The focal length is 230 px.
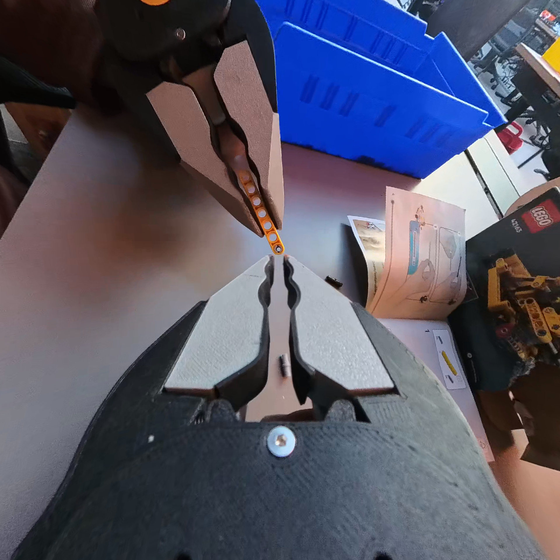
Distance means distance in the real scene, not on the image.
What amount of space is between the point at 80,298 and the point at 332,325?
0.163 meters

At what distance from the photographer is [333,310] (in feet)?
0.301

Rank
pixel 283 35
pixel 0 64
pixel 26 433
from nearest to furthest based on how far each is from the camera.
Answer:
1. pixel 26 433
2. pixel 283 35
3. pixel 0 64

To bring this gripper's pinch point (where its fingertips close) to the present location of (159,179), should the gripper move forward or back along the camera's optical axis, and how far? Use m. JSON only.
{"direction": "forward", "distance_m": 0.056}

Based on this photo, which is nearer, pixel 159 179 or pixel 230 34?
pixel 230 34

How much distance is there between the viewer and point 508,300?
0.201m

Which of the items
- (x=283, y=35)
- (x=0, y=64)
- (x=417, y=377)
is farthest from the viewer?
(x=0, y=64)

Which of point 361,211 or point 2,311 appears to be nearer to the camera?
point 2,311

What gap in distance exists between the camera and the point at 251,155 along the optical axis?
13.4 cm

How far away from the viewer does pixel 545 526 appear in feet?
0.625

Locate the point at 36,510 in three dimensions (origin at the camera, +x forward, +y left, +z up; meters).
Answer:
(0.110, 0.115, -0.108)

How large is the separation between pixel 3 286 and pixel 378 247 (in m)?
0.286

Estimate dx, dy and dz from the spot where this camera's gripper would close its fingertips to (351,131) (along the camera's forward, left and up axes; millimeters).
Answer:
(123, -84, 160)

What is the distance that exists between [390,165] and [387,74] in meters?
0.126

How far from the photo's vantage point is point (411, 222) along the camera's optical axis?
209 mm

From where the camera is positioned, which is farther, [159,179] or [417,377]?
[159,179]

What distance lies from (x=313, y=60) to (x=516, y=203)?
0.854ft

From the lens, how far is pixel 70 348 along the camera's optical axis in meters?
0.140

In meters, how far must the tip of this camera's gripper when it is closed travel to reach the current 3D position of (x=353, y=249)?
0.128

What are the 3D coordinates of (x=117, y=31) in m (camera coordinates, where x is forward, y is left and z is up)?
(0.126, 0.087, 0.134)

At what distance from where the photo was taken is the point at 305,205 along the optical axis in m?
0.256

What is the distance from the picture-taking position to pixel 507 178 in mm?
478

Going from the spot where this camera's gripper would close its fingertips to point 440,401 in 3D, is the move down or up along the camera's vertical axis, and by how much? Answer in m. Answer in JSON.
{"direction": "down", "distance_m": 0.046}

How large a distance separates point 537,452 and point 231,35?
376mm

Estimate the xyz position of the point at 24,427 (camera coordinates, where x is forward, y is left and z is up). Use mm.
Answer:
(120, 131, -75)

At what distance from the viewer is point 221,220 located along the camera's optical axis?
0.212 metres

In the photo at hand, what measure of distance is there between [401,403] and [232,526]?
0.046m
